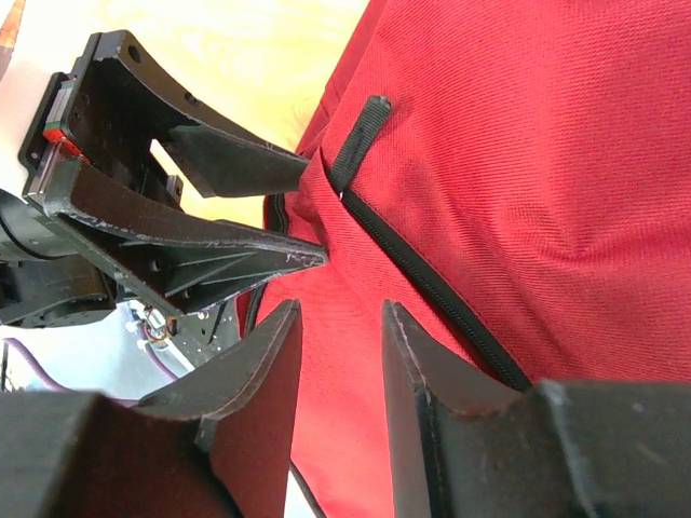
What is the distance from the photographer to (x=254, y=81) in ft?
1.216

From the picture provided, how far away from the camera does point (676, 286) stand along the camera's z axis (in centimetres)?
14.1

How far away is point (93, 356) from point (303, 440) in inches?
16.65

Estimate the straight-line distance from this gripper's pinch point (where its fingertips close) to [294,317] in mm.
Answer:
24

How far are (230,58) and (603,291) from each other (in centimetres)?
34.1

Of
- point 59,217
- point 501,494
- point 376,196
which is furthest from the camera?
point 376,196

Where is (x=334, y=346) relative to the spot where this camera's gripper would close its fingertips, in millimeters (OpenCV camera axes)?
(0, 39, 145)

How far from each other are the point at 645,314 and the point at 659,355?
1.5 cm

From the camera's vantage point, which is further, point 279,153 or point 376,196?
point 279,153

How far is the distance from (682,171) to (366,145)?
112 mm

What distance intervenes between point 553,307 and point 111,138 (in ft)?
0.632

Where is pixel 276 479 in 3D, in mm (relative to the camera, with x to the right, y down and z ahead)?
(-15, 48, 99)

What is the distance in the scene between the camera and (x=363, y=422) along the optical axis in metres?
0.283

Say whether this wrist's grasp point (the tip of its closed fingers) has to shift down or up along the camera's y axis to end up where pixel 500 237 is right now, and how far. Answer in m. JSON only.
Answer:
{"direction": "up", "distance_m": 0.025}

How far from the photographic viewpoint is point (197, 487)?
5.6 cm

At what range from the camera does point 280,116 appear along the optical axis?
36.0 cm

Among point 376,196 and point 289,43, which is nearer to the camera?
point 376,196

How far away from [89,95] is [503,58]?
0.161 m

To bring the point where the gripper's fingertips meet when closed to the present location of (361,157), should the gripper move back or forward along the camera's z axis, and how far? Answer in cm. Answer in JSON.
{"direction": "forward", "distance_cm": 5.1}

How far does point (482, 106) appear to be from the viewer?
16.1 cm

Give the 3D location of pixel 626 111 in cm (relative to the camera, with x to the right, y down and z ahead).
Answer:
(8.3, -4.3, 13.5)

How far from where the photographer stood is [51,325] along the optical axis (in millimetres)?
370

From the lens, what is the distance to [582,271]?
0.156m

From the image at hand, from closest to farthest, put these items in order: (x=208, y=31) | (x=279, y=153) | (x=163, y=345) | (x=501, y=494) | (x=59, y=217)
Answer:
(x=501, y=494), (x=59, y=217), (x=279, y=153), (x=208, y=31), (x=163, y=345)

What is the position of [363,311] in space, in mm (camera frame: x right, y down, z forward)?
(10, 31, 274)

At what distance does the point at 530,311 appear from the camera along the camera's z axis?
0.575 ft

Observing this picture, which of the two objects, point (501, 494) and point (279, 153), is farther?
point (279, 153)
